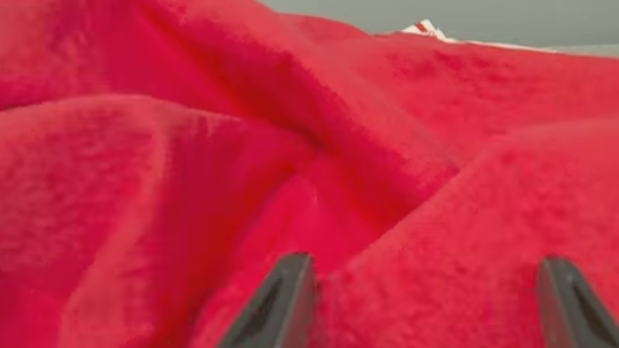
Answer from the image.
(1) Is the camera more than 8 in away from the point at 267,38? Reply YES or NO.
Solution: NO
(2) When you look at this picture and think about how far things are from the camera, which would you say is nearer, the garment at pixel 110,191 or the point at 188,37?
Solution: The garment at pixel 110,191
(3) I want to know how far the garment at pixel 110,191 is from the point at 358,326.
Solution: Around 6 cm
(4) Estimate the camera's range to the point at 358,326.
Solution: Around 10 cm
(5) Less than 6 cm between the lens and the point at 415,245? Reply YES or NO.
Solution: NO
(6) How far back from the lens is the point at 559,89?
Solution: Around 13 cm
